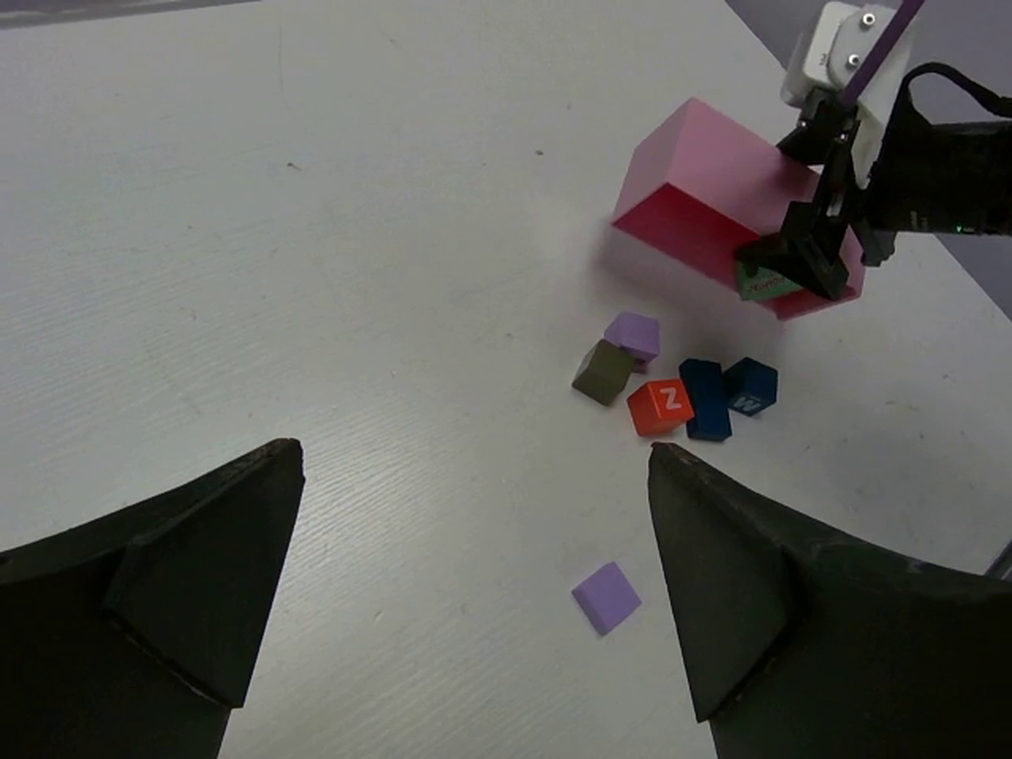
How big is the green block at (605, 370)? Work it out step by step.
Real size ≈ 3.9 cm
Endpoints: (592, 397), (618, 346)
Size in the image = √((618 - 592)² + (397 - 346)²) = 57 px
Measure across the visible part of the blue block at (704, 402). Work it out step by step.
Real size ≈ 6.3 cm
Endpoints: (699, 359), (710, 441)
Size in the image = √((710 - 699)² + (441 - 359)²) = 83 px
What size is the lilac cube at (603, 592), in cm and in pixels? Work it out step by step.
Real size ≈ 3.1 cm
Endpoints: (592, 576), (622, 620)
Size in the image = √((622 - 592)² + (620 - 576)²) = 53 px
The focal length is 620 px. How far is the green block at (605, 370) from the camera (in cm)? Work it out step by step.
Distance from the camera = focal length × real size / size in the image = 620 × 3.9 / 57 = 42.4 cm
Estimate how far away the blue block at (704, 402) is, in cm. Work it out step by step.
Distance from the camera = focal length × real size / size in the image = 620 × 6.3 / 83 = 47.1 cm
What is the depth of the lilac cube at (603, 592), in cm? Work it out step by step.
Distance from the camera = focal length × real size / size in the image = 620 × 3.1 / 53 = 36.3 cm
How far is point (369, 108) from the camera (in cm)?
49.4
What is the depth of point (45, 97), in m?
0.413
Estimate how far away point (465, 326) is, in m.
0.436
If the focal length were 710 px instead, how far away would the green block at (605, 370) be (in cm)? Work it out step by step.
Distance from the camera = focal length × real size / size in the image = 710 × 3.9 / 57 = 48.6 cm
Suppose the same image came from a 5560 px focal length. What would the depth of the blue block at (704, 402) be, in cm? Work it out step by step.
Distance from the camera = focal length × real size / size in the image = 5560 × 6.3 / 83 = 422.0 cm
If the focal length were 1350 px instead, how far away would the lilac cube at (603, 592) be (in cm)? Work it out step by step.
Distance from the camera = focal length × real size / size in the image = 1350 × 3.1 / 53 = 79.0 cm
